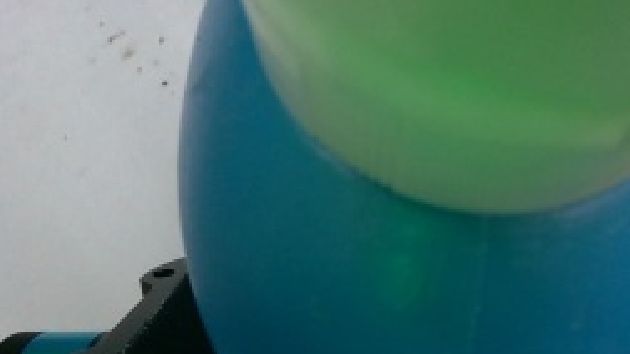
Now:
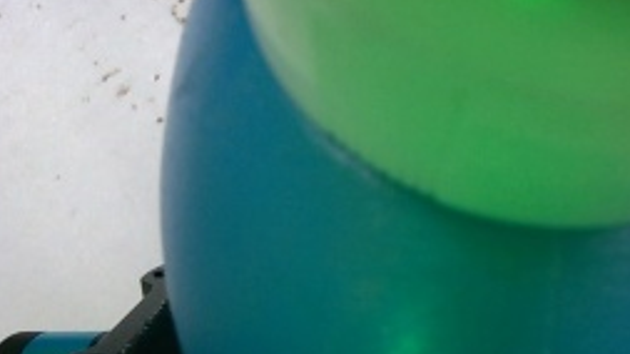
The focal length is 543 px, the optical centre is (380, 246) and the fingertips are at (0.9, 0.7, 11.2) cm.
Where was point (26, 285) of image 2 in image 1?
[37, 242]
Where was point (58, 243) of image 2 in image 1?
[67, 201]
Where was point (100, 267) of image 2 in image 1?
[108, 227]
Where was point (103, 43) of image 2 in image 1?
[108, 4]
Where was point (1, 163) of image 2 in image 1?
[10, 121]
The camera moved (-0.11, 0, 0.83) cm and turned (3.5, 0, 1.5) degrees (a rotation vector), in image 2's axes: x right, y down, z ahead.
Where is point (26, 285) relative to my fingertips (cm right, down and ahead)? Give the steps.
Match in image 1: (37, 242)
Lens distortion: small
Corrected for the turn = (37, 242) rotated by (-3.5, 0, -1.5) degrees = (37, 284)
Parallax in x = 37 − 26 = 11 px
Pixels from centre = 37 − 380 = -343 px
Depth = (focal length × move right − pixels from centre × move ahead) / parallax = (543 × (-0.11) − (-343) × 0.83) / 11 = (-59.73 − (-284.69)) / 11 = 224.96 / 11 = 20.5 cm
Right of the camera = (x − centre x) × depth / focal length = (26 − 380) × 20.5 / 543 = -13.4 cm
Down from the camera = (y − centre y) × depth / focal length = (285 − 246) × 20.5 / 543 = 1.5 cm
Offset = (right, down, depth) − fingertips = (-13.4, 1.5, 20.5) − (0.9, 0.7, 11.2) = (-14.3, 0.8, 9.3) cm
Between the fingers? no
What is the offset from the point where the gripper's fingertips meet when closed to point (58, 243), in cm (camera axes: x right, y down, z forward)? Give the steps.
Match in image 1: (67, 201)
Lens distortion: small
Corrected for the turn = (67, 201) rotated by (-3.5, 0, -1.5) degrees = (67, 242)
Parallax in x = 67 − 58 = 9 px, too small to triangulate
Estimated depth ≈ 20.6 cm
Right of the camera = (x − centre x) × depth / focal length = (58 − 380) × 20.6 / 543 = -12.2 cm
Down from the camera = (y − centre y) × depth / focal length = (243 − 246) × 20.6 / 543 = -0.1 cm
Offset = (right, down, depth) − fingertips = (-12.2, -0.1, 20.6) − (0.9, 0.7, 11.2) = (-13.1, -0.8, 9.4) cm
Between the fingers? no
